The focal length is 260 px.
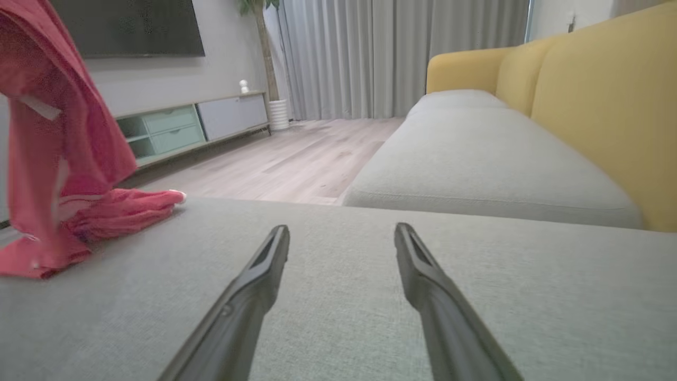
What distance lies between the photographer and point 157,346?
20.9 cm

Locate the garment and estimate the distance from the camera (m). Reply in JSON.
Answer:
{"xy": [58, 138], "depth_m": 0.290}

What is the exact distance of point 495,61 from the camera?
2.182m

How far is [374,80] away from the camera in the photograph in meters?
3.459

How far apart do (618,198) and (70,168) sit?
83.2 cm

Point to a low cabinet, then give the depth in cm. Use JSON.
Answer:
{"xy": [185, 127], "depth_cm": 212.3}

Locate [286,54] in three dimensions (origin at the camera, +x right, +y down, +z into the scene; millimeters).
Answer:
(-756, -2288, 3761)

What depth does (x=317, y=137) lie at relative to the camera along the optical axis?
2.774 meters

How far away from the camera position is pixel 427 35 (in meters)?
3.050

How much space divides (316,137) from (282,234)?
2804mm

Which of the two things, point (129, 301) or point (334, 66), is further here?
point (334, 66)

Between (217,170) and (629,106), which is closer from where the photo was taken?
(629,106)

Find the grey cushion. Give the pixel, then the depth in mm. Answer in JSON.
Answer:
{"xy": [339, 328], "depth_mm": 203}

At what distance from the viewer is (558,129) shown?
89.9 centimetres

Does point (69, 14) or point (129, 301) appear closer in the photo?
point (129, 301)

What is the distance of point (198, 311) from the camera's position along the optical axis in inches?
9.27

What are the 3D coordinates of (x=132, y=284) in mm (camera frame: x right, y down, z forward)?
(-229, 80, 283)

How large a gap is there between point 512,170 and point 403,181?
0.221 metres

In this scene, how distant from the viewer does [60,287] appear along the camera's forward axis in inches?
11.64

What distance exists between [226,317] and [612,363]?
0.236 metres
